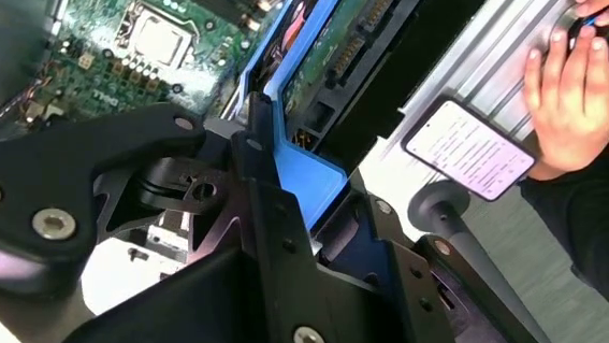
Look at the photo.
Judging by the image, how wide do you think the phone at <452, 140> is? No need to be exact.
That'd be about 8 centimetres.
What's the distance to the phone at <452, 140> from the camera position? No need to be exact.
I'd say 49 centimetres.
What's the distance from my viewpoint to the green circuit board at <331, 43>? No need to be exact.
14 centimetres, roughly.
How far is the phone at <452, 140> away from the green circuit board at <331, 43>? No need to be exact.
Close to 41 centimetres.
